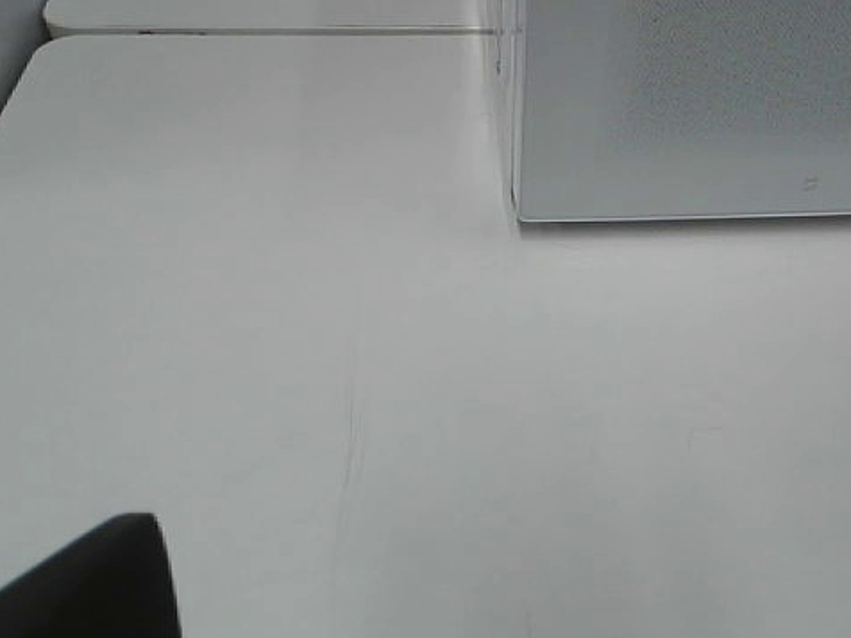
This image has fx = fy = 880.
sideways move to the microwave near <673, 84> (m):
0.08 right
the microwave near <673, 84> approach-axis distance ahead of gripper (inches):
15
